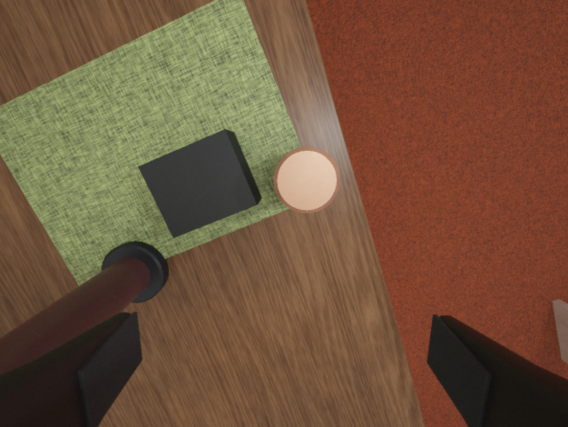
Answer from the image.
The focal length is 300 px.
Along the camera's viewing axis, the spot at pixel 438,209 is 1338 mm out.
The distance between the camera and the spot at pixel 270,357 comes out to 474 mm.
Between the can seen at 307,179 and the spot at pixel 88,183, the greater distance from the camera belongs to the spot at pixel 88,183.
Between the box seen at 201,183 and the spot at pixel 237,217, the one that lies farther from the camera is the spot at pixel 237,217.
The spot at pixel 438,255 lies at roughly 1384 mm from the camera.
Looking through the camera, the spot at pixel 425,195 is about 1327 mm away.
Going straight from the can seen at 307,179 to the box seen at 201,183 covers 140 mm.
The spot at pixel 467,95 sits 1236 mm from the camera.
